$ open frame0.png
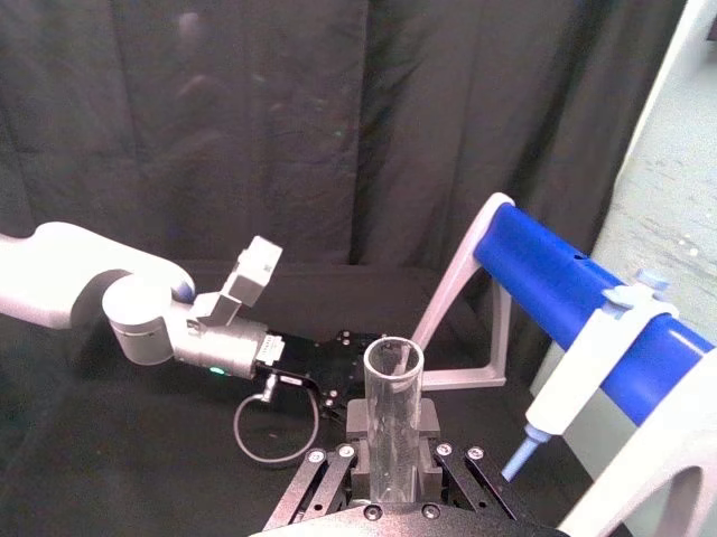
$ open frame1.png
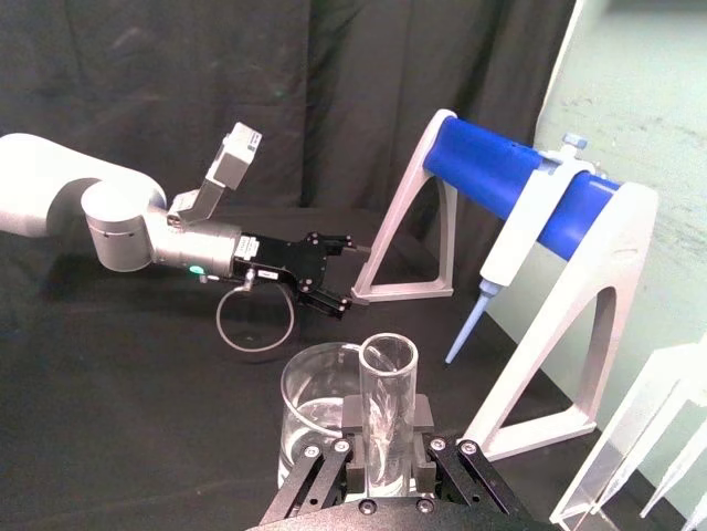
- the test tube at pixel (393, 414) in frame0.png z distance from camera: 15 centimetres
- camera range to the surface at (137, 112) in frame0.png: 73 centimetres
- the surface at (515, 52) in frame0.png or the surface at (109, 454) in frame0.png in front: the surface at (109, 454) in frame0.png
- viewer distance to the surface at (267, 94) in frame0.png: 74 centimetres
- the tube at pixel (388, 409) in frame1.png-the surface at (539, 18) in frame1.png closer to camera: the tube at pixel (388, 409) in frame1.png
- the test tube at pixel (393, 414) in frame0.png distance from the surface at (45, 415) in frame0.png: 51 centimetres
